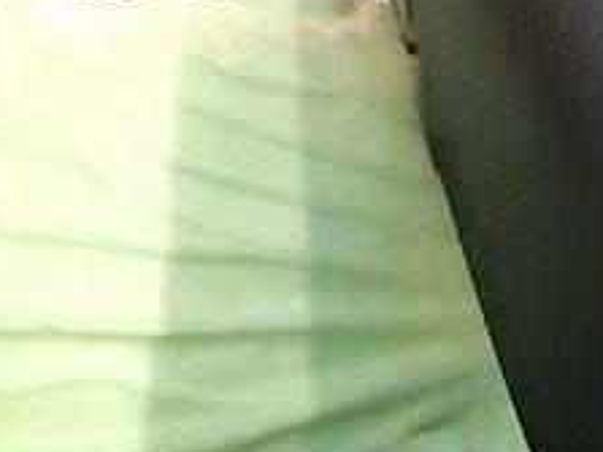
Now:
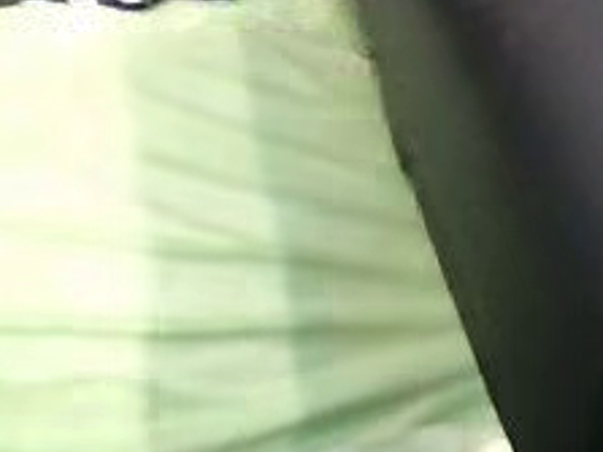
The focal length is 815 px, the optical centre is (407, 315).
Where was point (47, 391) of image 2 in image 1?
moved
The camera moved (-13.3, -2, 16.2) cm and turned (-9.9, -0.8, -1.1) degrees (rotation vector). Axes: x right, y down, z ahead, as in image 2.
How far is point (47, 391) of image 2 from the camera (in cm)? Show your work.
In image 1: it moved, so can't triangulate
Depth by eye ≈ 8.8 cm
